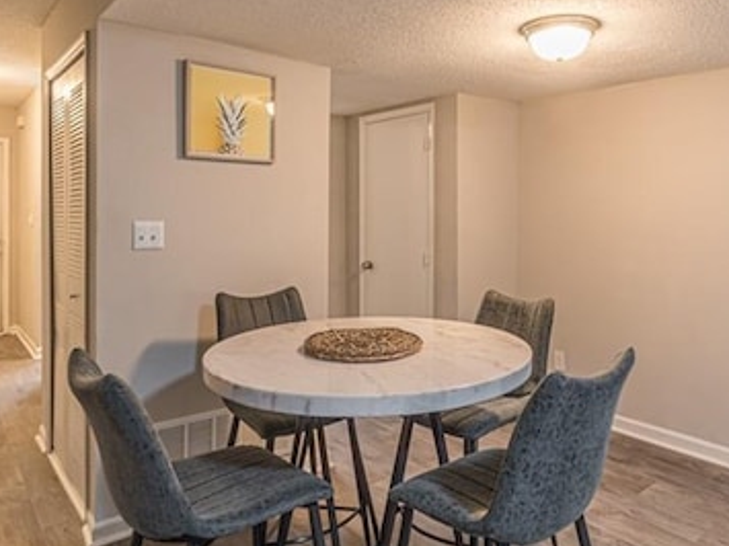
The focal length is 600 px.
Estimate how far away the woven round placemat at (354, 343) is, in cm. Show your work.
Edges: (301, 347), (422, 342)
Real span ≈ 40.3 cm
Apparent span = √((422 - 301)² + (347 - 342)²) = 121 px
Distance = focal length · real span / apparent span = 600 · 40.3 / 121 = 199.8 cm
